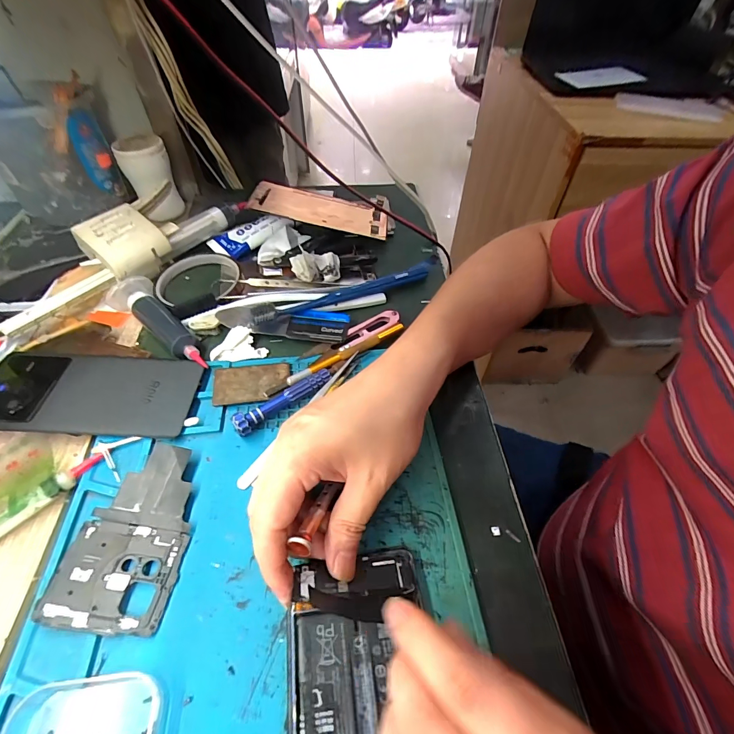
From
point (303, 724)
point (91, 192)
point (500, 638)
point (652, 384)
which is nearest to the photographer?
point (303, 724)

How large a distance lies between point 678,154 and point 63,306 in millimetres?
952

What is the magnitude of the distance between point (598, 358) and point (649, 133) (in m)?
0.730

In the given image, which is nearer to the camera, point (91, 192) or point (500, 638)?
point (500, 638)

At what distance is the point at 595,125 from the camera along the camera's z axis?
60.5cm

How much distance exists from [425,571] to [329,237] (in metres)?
0.348

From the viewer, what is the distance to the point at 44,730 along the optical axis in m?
0.174

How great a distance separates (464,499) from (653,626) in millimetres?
146

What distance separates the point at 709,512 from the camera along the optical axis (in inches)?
8.92

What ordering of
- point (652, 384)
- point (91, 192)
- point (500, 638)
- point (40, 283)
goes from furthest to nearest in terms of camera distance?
point (652, 384) > point (91, 192) > point (40, 283) > point (500, 638)

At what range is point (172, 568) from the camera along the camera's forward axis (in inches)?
8.71

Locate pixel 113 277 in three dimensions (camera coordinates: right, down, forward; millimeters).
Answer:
(-244, -86, 358)

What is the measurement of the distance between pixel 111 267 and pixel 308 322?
7.57 inches

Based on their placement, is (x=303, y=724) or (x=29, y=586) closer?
(x=303, y=724)

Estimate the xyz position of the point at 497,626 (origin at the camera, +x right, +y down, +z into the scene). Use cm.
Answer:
(7.3, 14.5, 20.9)

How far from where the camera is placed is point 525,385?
1.255 meters

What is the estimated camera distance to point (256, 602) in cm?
21.3

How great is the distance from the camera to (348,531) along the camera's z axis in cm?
20.8

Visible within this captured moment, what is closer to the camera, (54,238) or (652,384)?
(54,238)

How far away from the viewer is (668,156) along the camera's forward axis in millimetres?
660

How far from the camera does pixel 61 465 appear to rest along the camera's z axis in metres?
0.268

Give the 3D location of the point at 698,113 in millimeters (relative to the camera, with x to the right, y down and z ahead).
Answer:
(566, -433, 638)

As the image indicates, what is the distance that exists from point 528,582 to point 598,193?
84.0 cm
